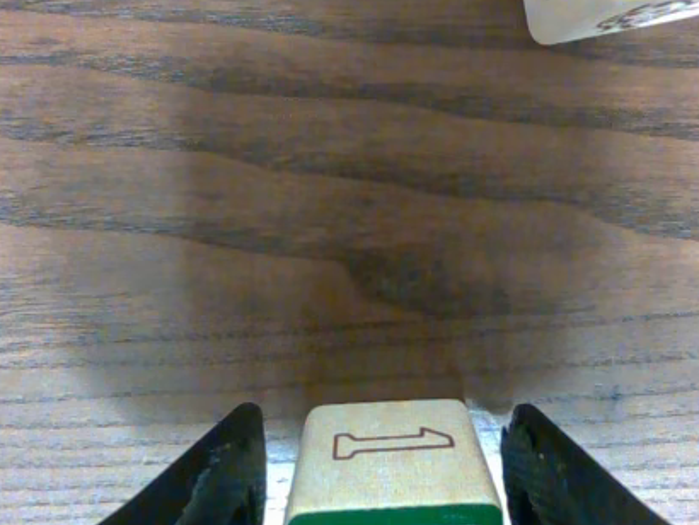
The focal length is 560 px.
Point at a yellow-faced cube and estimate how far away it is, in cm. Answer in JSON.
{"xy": [394, 486], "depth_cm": 7.4}
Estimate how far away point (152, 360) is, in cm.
9.9
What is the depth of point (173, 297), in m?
0.10
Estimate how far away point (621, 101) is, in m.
0.09
